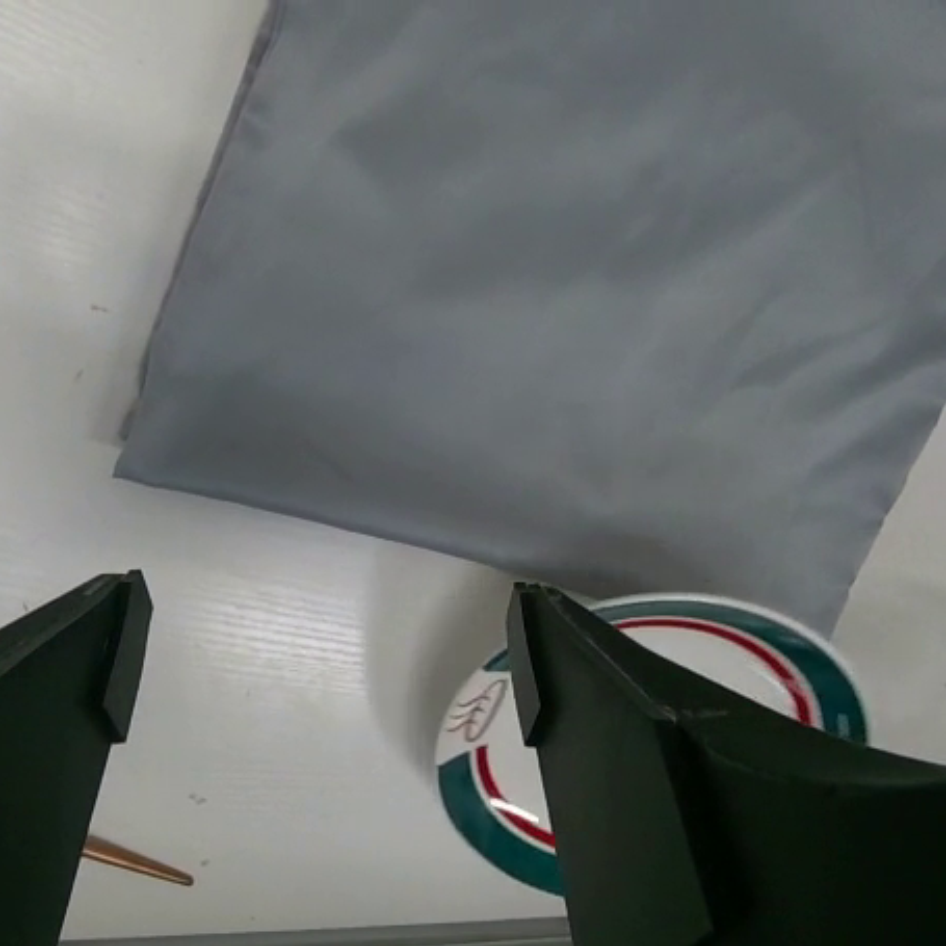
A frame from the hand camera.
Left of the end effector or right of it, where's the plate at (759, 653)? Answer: right
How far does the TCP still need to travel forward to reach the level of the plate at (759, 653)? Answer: 14 cm
